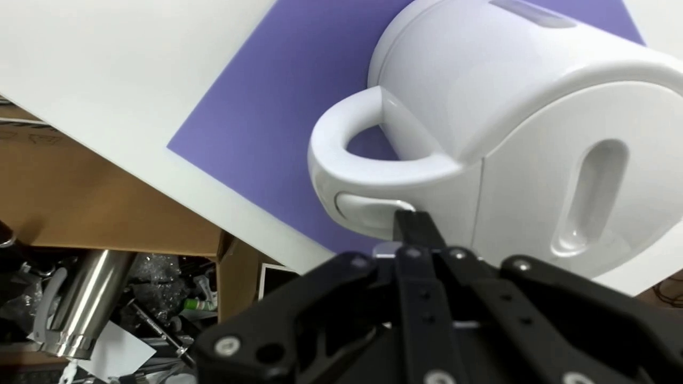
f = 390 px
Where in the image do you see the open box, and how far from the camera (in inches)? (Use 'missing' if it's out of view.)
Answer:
(106, 198), 29.3 inches
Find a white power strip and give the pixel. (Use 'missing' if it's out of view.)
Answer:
missing
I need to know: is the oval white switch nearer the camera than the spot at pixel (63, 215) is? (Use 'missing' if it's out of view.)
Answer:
Yes
